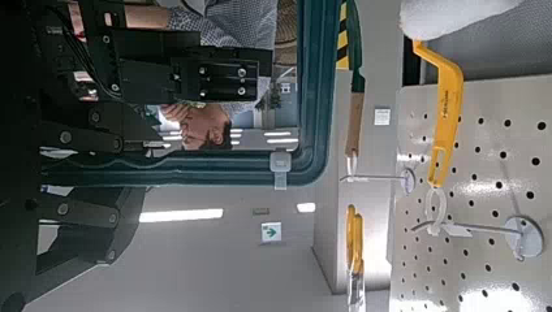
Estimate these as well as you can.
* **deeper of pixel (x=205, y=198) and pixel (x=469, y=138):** pixel (x=205, y=198)
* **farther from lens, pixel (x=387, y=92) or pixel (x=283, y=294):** pixel (x=283, y=294)
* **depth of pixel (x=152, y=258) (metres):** 3.20
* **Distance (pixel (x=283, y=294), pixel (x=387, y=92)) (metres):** 2.11
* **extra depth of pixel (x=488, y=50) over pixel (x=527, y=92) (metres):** 0.07
